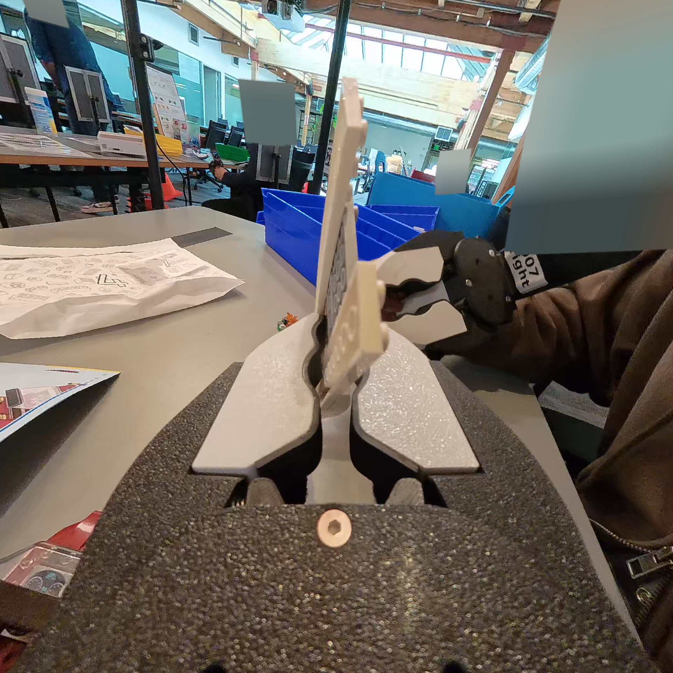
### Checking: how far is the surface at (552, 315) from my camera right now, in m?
0.316m

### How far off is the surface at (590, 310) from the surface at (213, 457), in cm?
39.4cm

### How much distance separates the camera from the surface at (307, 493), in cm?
19.2cm

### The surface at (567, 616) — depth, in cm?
4.0cm

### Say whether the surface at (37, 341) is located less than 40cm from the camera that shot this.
yes

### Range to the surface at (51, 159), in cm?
125.7cm

